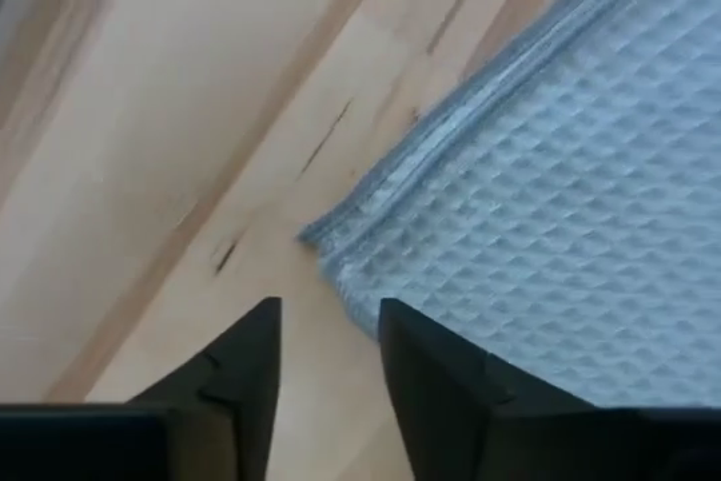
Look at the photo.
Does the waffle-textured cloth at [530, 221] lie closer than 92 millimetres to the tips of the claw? Yep
